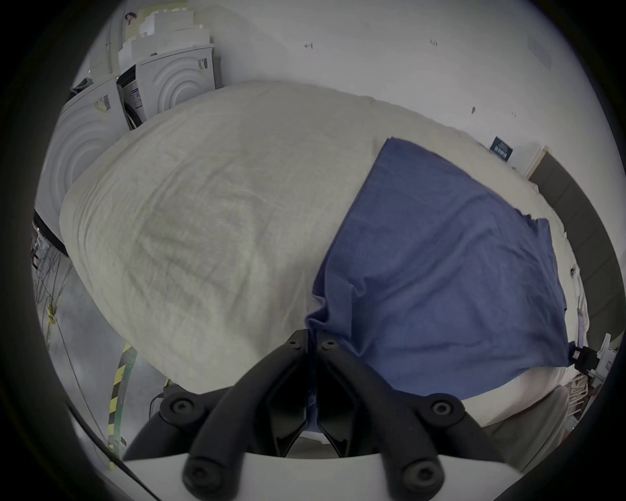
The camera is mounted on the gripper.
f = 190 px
Q: Distance of pixel 351,291 relative to pixel 239,283 in cm?
A: 9.7
Q: Tell me how far into the scene pixel 416,289 sits, measured from the camera. Use cm.
A: 16.7
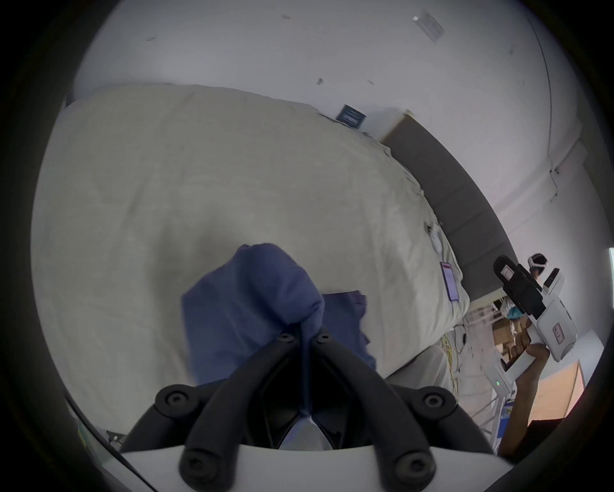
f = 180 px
Q: Distance of pixel 444,167 relative to pixel 340,197 in cm?
A: 69.7
Q: Tell me how far into the scene pixel 166,151 sits, measured from the camera. Use cm.
A: 28.0
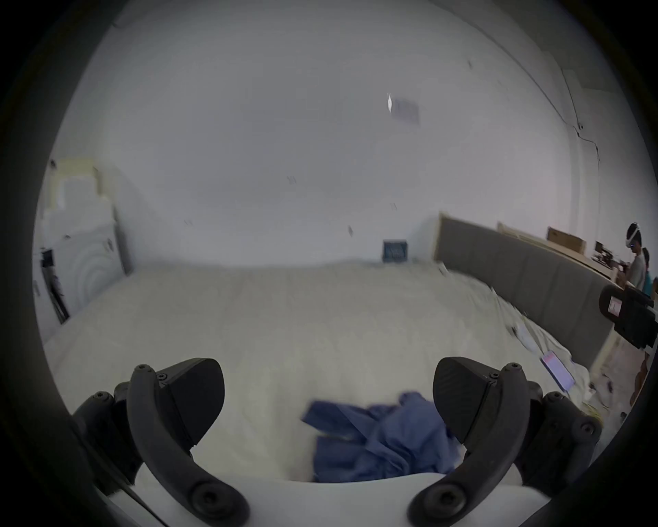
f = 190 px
Q: Distance of pixel 452,282 relative to pixel 165,250 in cm?
A: 169.8
Q: Tell me how far into the scene pixel 349,128 sits, measured from the camera. Use cm.
A: 93.1
